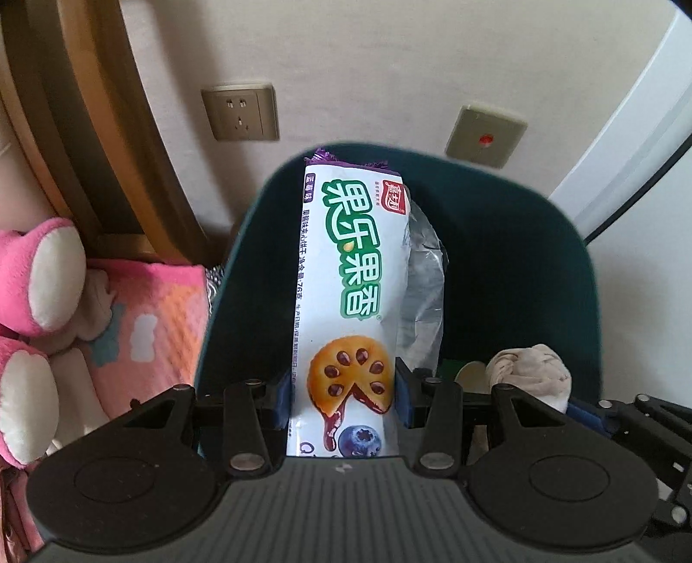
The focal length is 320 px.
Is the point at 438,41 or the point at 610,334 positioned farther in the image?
the point at 610,334

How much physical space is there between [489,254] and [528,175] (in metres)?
0.22

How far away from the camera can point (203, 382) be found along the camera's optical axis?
13.7 cm

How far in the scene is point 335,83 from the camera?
0.29 meters

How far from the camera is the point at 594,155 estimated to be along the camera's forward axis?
30.0 centimetres

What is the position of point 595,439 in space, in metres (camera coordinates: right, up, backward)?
(0.061, -0.037, -0.054)

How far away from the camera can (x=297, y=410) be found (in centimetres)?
12.1

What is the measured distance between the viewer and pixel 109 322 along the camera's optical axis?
39.4cm

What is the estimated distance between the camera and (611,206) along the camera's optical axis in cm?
31.4

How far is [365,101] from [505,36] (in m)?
0.17

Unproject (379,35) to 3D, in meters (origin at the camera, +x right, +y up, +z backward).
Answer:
(0.032, 0.231, -0.231)

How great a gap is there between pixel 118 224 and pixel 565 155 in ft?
2.08

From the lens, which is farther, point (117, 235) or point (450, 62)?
point (117, 235)

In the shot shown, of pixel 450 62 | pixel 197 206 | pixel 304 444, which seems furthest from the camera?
pixel 197 206

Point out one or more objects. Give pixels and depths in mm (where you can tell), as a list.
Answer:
- dark teal bin (519, 269): 241 mm
- pink blanket (146, 320): 409 mm
- long white cookie packet (350, 277): 134 mm
- tissue (530, 368): 126 mm
- socket (240, 113): 321 mm
- pink plush toy (39, 282)

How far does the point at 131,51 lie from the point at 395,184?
257mm

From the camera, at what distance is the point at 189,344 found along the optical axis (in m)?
0.42

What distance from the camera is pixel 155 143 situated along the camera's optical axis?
0.858ft
